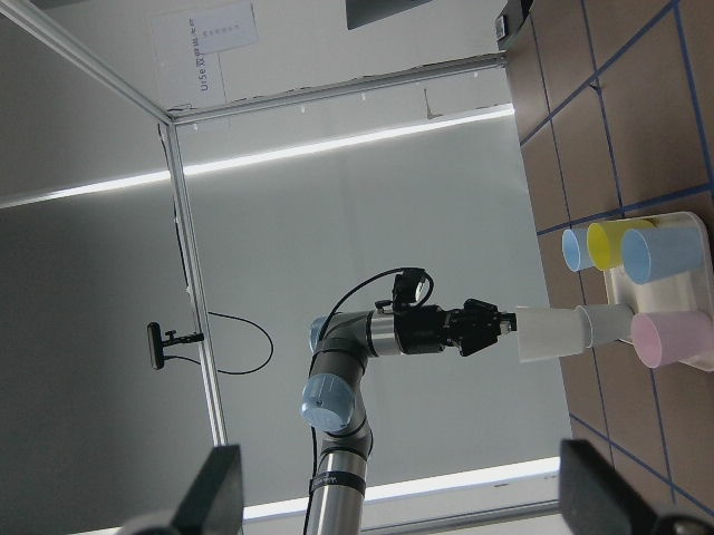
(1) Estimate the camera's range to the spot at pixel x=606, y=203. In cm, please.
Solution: Close to 94.1 centimeters.
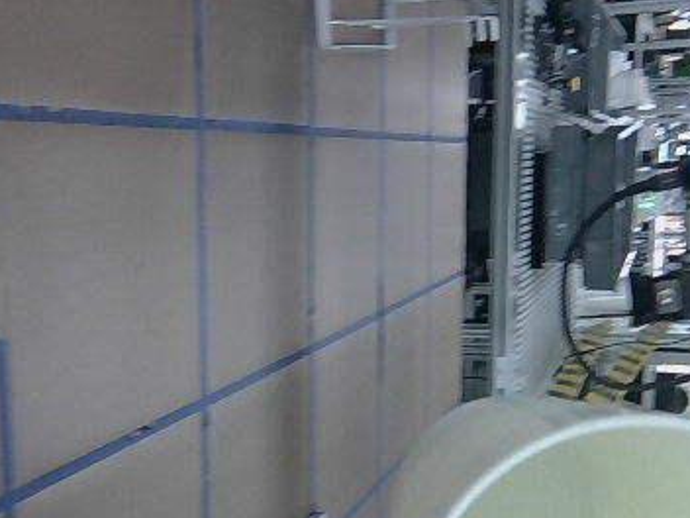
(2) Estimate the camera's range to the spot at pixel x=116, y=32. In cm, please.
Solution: Close to 66.0 centimeters.
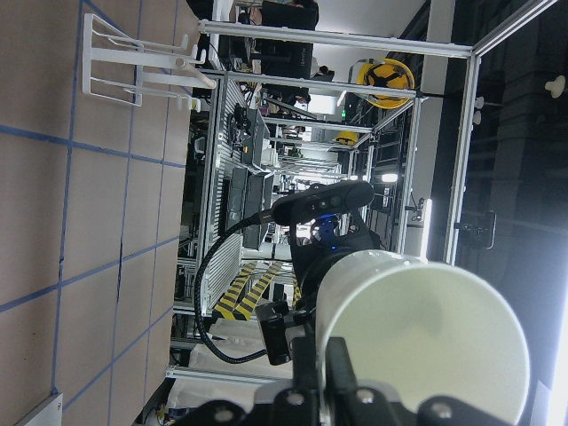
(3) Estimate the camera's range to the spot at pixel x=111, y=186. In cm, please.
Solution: Close to 85.2 centimeters.
